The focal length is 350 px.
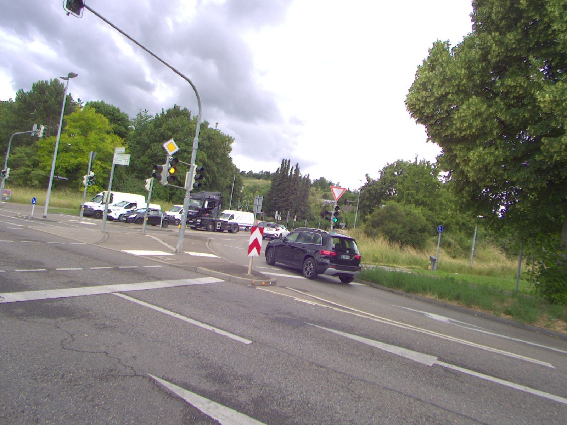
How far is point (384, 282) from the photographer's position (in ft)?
42.3

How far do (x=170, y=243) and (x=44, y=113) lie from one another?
44492 mm

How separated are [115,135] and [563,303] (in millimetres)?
66991

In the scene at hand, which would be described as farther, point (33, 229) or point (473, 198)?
point (33, 229)

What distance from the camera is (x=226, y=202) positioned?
208ft

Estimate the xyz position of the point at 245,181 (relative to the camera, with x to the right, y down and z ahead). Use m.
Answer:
(-8.12, -6.28, 73.28)

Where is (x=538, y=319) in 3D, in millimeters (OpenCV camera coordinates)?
(6598, 2667, 9114)

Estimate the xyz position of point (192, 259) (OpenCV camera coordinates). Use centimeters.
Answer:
(-301, 150, 1154)

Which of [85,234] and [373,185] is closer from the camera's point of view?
[85,234]

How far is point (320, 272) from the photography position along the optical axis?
11.3 meters

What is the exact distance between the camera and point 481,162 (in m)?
9.57

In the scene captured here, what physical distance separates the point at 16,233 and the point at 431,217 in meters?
30.0

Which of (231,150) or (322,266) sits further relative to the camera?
(231,150)

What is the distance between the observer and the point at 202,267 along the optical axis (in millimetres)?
9303

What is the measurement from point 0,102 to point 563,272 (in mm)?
75102

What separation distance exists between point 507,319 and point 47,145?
53.0 metres

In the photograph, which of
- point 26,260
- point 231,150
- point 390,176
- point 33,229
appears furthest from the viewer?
point 231,150

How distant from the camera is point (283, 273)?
12.2 metres

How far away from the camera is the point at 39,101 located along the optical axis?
156 ft

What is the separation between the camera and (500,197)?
40.5 ft

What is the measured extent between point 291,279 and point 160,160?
164ft

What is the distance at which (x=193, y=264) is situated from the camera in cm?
998

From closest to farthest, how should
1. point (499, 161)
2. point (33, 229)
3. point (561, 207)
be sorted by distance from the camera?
point (499, 161) < point (561, 207) < point (33, 229)
